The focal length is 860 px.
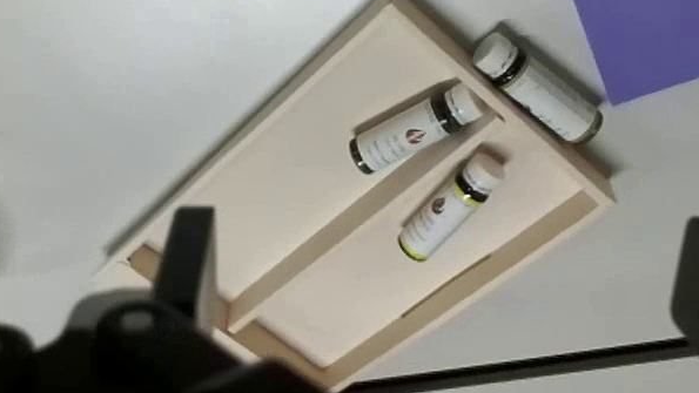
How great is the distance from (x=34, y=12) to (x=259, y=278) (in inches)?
8.87

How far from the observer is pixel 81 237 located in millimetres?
580

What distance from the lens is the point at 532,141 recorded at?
1.601 ft

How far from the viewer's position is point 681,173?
0.524 meters

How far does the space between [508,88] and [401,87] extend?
0.061 meters

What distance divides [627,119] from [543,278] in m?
0.126

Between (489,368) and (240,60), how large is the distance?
294mm

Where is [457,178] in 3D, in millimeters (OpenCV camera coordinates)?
(62, -11, 510)

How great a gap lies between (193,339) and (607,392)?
56.8cm

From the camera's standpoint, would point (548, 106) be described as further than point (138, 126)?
No

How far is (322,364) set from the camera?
2.064 ft

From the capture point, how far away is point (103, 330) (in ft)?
0.369

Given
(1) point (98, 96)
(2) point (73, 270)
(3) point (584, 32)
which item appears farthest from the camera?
(2) point (73, 270)

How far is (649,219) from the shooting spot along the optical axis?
0.545 metres

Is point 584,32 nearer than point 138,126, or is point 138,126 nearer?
point 584,32

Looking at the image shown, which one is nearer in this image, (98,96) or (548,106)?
(548,106)

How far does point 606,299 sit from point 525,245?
87mm

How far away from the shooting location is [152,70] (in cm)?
50.4

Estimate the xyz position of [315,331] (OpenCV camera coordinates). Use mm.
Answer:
(-25, 94, 610)

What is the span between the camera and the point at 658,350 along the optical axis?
608mm

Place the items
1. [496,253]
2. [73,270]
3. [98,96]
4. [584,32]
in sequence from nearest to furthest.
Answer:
[584,32], [98,96], [496,253], [73,270]

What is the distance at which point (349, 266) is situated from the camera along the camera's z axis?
575 mm

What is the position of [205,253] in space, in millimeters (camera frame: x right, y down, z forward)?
(-23, 9, 138)
